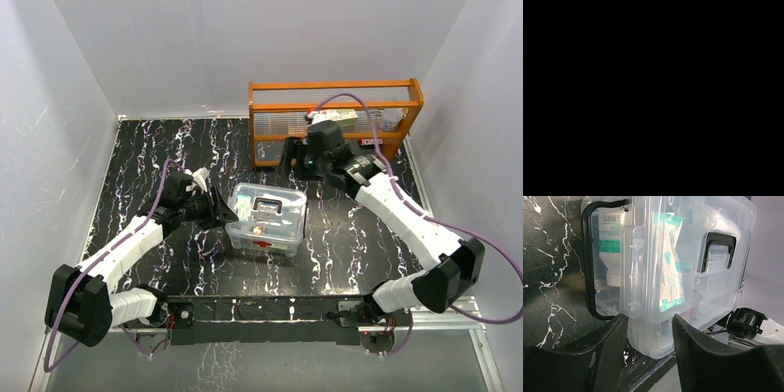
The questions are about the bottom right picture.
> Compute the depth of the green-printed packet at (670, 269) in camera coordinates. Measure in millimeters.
131 mm from the camera.
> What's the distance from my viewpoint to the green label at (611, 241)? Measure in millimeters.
Looks like 172 mm.
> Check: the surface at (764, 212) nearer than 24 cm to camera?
Nope
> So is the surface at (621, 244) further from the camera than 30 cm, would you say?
Nope
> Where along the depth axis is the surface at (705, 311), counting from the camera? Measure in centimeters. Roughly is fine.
Its depth is about 21 cm.
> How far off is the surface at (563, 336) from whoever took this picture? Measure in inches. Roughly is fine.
Maybe 8 in.
